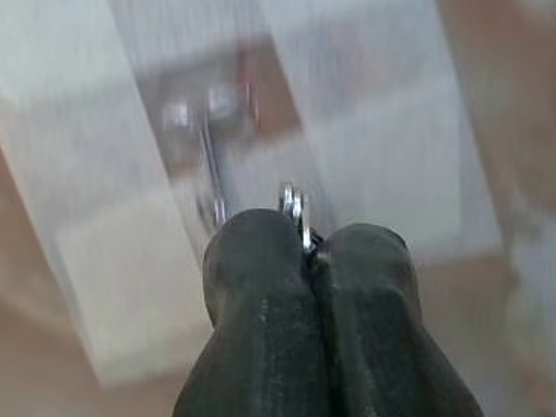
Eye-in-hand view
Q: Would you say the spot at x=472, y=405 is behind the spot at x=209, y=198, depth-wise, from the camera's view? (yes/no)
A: no
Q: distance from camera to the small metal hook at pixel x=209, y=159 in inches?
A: about 5.4 inches
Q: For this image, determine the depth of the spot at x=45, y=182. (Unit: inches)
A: about 5.5 inches
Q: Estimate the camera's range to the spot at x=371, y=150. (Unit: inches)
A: about 5.4 inches
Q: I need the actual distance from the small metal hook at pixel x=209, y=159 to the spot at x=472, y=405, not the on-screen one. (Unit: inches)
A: about 3.4 inches
